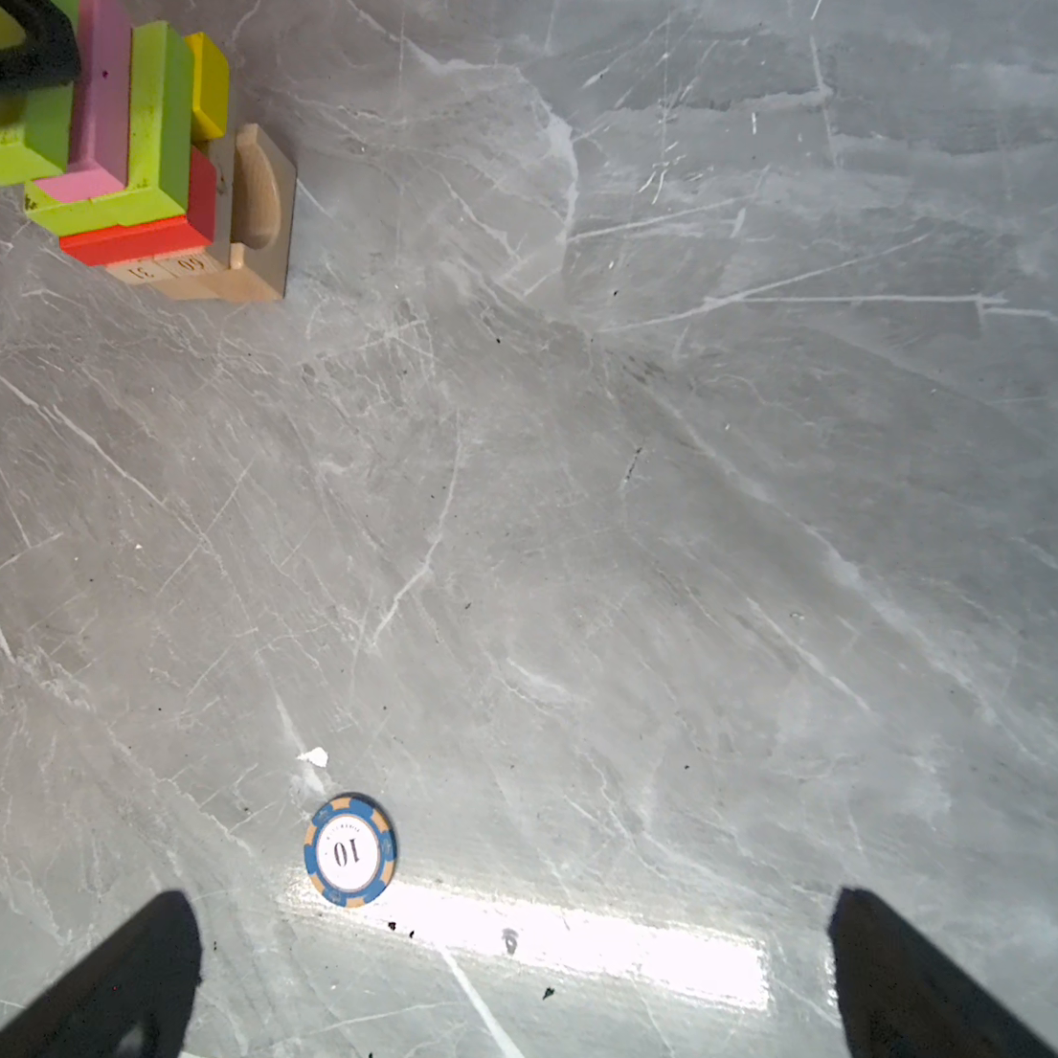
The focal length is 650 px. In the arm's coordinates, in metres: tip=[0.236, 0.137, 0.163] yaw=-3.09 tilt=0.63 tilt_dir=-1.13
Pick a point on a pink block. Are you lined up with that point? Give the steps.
Pink block: at (102, 93)
Where the gripper would land if it went straight down: (616, 747)
Error right in the image ~ -0.155 m
Error up in the image ~ 0.208 m
Image right, in the arm's axes = (cos(yaw), sin(yaw)) = (cos(-3.09), sin(-3.09)) = (-0.999, -0.052)
Image up, in the arm's axes = (-sin(yaw), cos(yaw)) = (0.052, -0.999)
Move = error right * image right + error up * image up = -0.155 * (-0.999, -0.052) + 0.208 * (0.052, -0.999) = (0.166, -0.200) m
New position = tip + move = (0.236, 0.137) + (0.166, -0.200) = (0.402, -0.063) m
Distance to move = sqrt(0.166**2 + (-0.200)**2) = 0.260 m
Lined up (within 0.02 m)? 0.260 >= 0.02, so no
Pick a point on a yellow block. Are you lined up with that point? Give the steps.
Yellow block: at (211, 65)
Where the gripper would land if it went straight down: (616, 747)
Error right in the image ~ -0.141 m
Error up in the image ~ 0.242 m
Image right, in the arm's axes = (cos(yaw), sin(yaw)) = (cos(-3.09), sin(-3.09)) = (-0.999, -0.052)
Image up, in the arm's axes = (-sin(yaw), cos(yaw)) = (0.052, -0.999)
Move = error right * image right + error up * image up = -0.141 * (-0.999, -0.052) + 0.242 * (0.052, -0.999) = (0.153, -0.234) m
New position = tip + move = (0.236, 0.137) + (0.153, -0.234) = (0.389, -0.097) m
Distance to move = sqrt(0.153**2 + (-0.234)**2) = 0.280 m
Lined up (within 0.02 m)? 0.280 >= 0.02, so no
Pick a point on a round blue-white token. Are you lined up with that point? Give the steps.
Round blue-white token: at (351, 851)
Where the gripper would land if it went straight down: (616, 747)
Error right in the image ~ -0.105 m
Error up in the image ~ -0.042 m
Image right, in the arm's axes = (cos(yaw), sin(yaw)) = (cos(-3.09), sin(-3.09)) = (-0.999, -0.052)
Image up, in the arm's axes = (-sin(yaw), cos(yaw)) = (0.052, -0.999)
Move = error right * image right + error up * image up = -0.105 * (-0.999, -0.052) + (-0.042) * (0.052, -0.999) = (0.103, 0.047) m
New position = tip + move = (0.236, 0.137) + (0.103, 0.047) = (0.339, 0.184) m
Distance to move = sqrt(0.103**2 + 0.047**2) = 0.113 m
Lined up (within 0.02 m)? 0.113 >= 0.02, so no
